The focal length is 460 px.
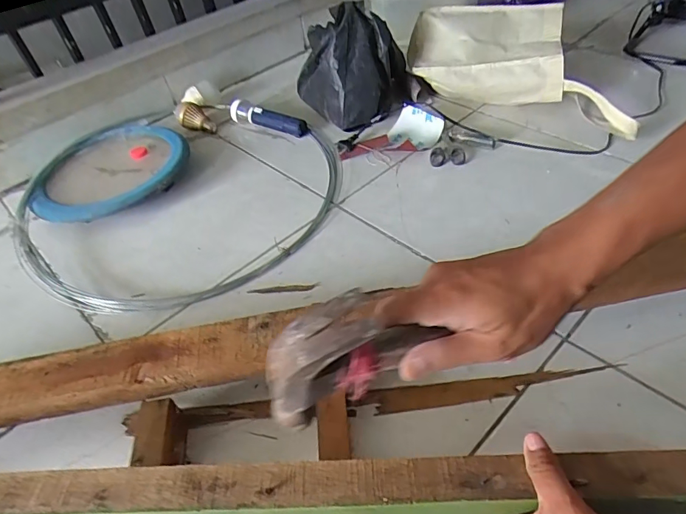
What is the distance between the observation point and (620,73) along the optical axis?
36.66 inches

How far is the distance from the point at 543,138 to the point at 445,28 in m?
0.28

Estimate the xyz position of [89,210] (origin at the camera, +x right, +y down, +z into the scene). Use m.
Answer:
(-0.415, -0.076, 0.751)

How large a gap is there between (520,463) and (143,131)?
2.809 ft

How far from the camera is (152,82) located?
3.242 ft

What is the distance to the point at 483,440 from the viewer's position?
479mm

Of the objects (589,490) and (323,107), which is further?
(323,107)

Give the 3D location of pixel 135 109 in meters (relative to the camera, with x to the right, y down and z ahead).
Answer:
(-0.453, -0.323, 1.004)

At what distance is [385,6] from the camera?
1.17m

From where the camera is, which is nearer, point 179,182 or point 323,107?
point 179,182

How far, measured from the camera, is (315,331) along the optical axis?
0.26 metres

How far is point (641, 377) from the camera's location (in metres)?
0.51

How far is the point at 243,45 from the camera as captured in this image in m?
1.21

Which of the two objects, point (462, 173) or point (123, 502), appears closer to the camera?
point (123, 502)

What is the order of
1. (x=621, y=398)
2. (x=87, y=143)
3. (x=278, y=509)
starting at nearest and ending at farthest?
(x=278, y=509) < (x=621, y=398) < (x=87, y=143)

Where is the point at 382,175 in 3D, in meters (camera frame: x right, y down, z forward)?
(0.069, -0.143, 0.811)

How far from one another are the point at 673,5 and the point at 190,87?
1110mm

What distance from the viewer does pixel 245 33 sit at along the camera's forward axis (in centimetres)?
116.5

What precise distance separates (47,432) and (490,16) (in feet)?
3.24

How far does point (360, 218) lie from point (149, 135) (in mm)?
472

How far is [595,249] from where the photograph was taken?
27.9 cm

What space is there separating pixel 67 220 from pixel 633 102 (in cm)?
103.7

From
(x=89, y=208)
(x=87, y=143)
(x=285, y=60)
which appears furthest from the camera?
(x=285, y=60)
